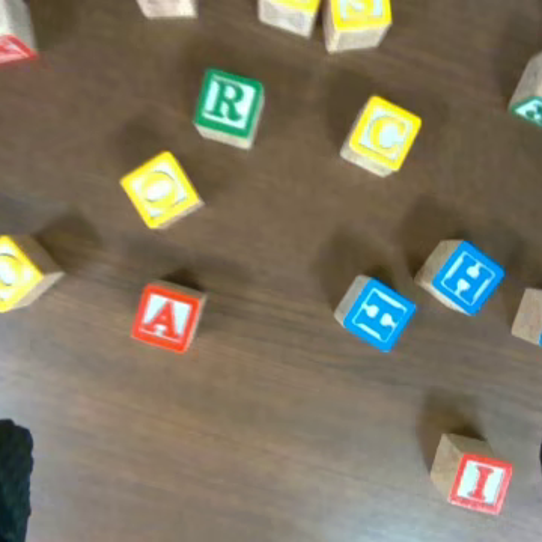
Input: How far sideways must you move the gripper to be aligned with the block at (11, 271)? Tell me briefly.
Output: Best guess: 13.7 centimeters to the left.
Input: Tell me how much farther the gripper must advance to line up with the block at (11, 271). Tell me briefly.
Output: About 15.9 centimeters, forward only.
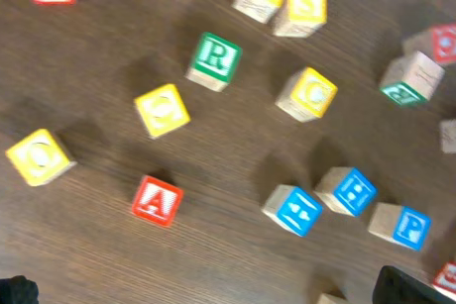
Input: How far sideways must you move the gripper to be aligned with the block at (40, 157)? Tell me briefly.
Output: Best guess: 10.8 centimeters to the left.
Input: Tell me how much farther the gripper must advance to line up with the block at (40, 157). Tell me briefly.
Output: About 13.6 centimeters, forward only.
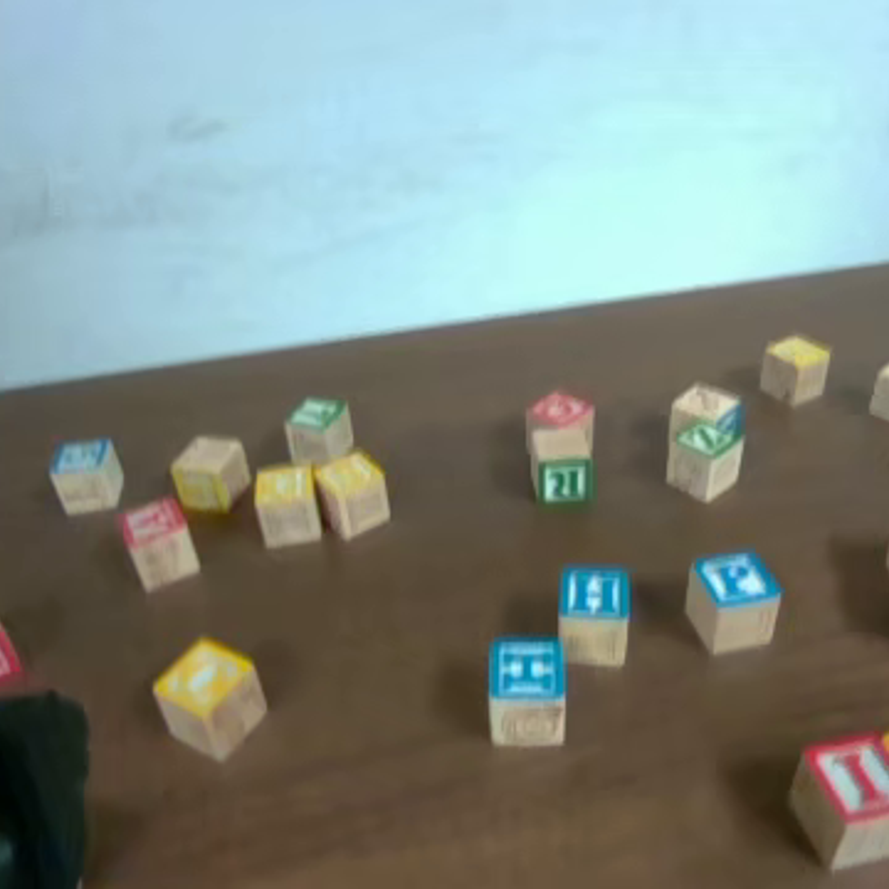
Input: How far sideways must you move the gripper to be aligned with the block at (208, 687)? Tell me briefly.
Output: Best guess: 11.0 centimeters to the left.
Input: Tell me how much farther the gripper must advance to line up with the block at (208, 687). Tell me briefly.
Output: About 17.8 centimeters, forward only.
